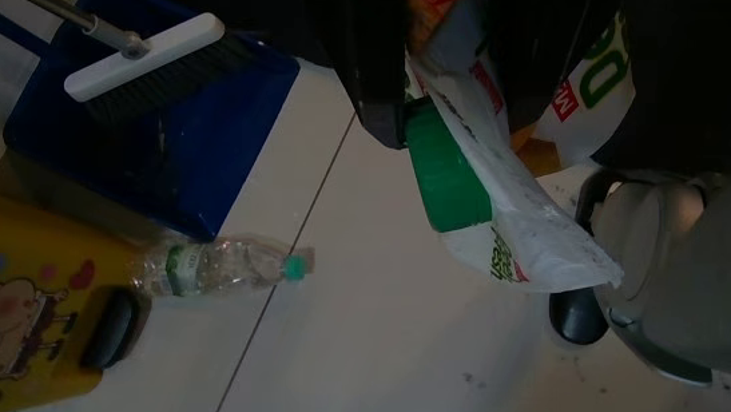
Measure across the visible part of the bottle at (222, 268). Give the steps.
Real size ≈ 6.1 cm
Endpoints: (219, 240), (225, 292)
Size in pixels = √((225 - 219)² + (292 - 240)²) = 52 px
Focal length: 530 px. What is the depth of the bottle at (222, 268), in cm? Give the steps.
Distance = focal length × real size / size in pixels = 530 × 6.1 / 52 = 62.2 cm
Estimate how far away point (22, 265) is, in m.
0.474
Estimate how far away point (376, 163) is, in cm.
65.4
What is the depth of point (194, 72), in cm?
66.8
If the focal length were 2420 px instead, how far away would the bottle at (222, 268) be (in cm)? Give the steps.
Distance = focal length × real size / size in pixels = 2420 × 6.1 / 52 = 283.9 cm
